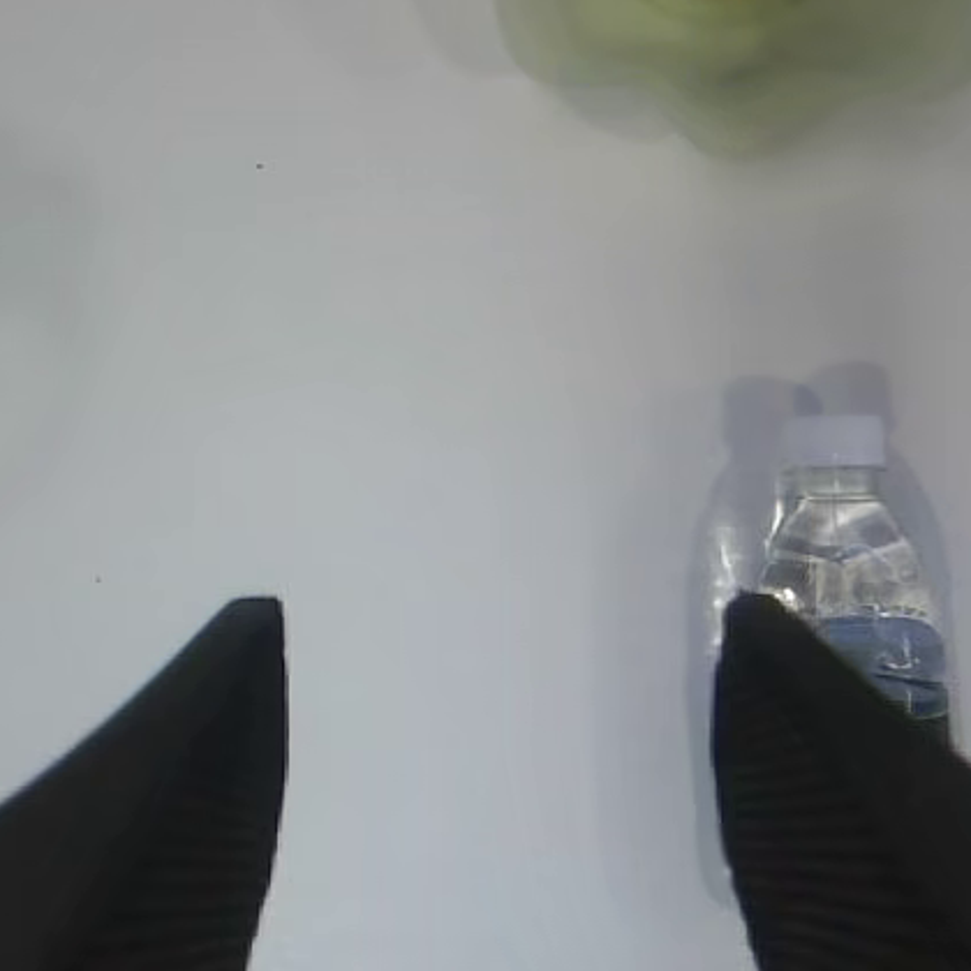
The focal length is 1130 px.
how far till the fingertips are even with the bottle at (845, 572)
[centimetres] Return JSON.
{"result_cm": 22}
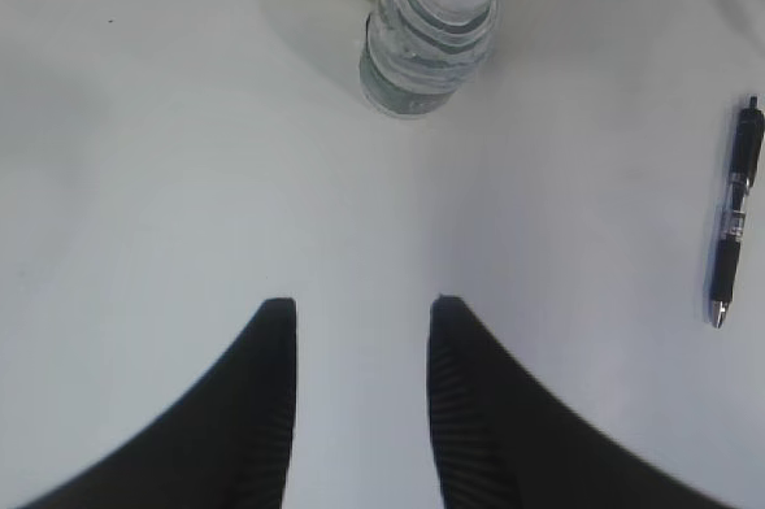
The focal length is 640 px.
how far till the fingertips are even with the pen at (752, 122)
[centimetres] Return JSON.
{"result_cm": 29}
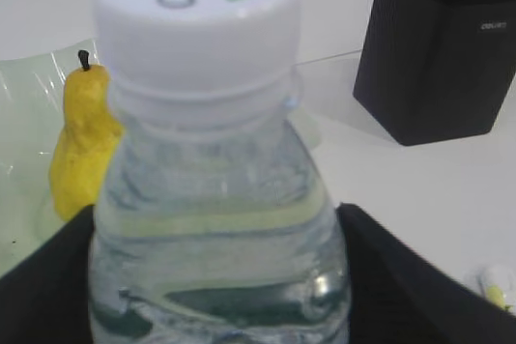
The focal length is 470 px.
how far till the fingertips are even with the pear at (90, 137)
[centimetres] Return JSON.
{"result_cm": 11}
